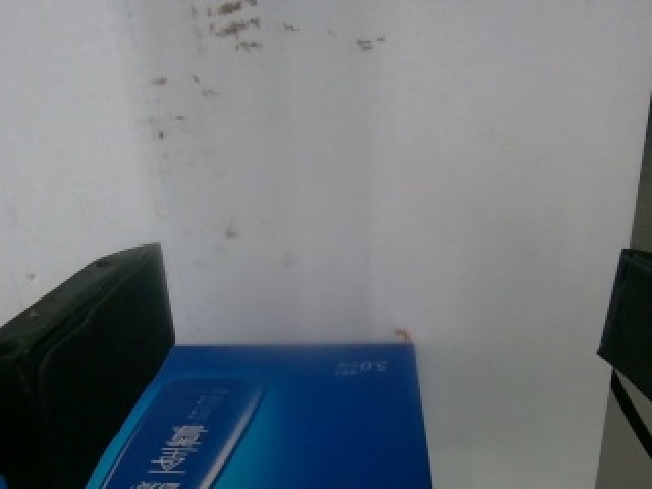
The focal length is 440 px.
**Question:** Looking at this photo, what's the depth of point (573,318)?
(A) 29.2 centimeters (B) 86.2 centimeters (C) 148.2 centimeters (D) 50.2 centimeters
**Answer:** (A)

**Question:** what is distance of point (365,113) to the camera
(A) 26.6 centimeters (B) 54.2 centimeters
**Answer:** (A)

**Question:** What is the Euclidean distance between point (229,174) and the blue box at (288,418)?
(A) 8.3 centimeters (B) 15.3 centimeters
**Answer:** (B)

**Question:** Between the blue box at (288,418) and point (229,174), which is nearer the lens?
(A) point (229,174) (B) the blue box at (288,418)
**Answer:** (B)

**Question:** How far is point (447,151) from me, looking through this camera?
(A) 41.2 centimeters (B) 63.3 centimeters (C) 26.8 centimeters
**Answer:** (C)

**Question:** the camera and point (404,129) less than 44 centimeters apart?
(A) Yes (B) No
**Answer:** (A)

